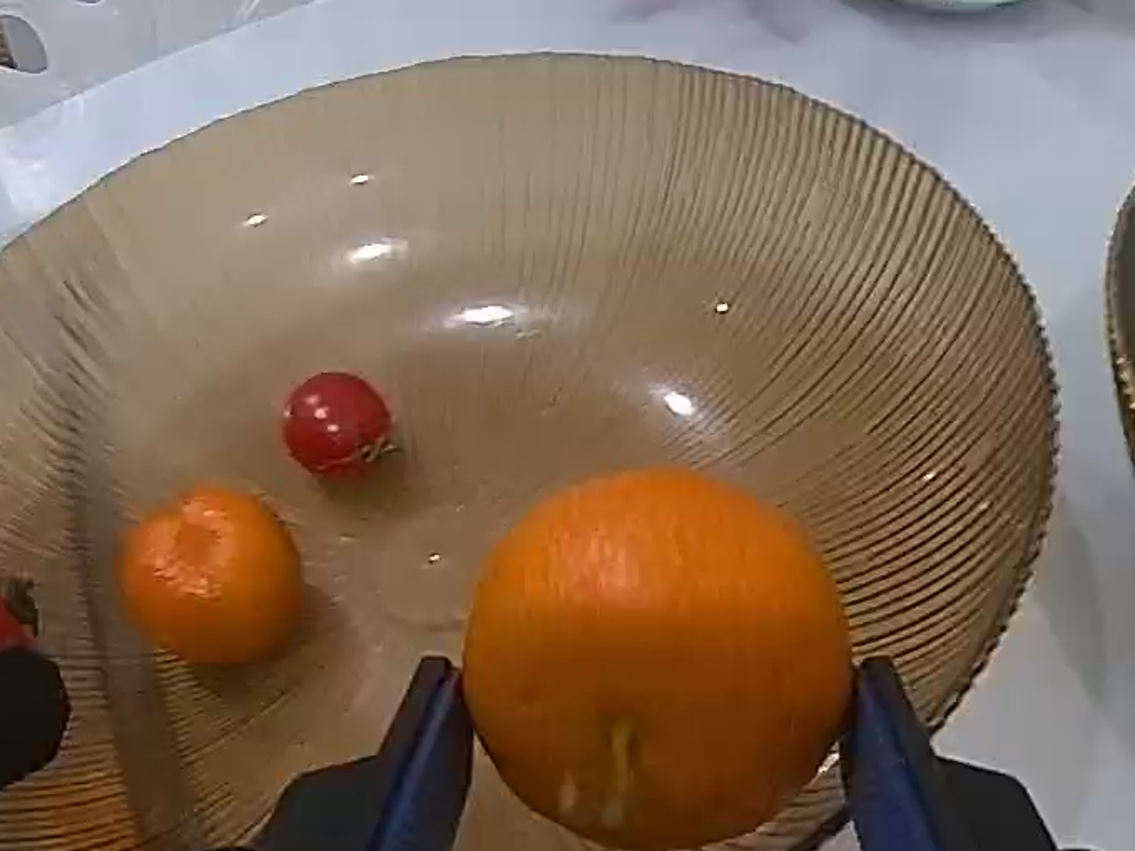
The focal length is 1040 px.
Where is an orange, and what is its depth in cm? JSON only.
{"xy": [659, 654], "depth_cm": 10.0}
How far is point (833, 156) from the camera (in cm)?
24.8
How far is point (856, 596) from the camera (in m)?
0.202
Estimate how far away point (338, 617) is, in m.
0.236
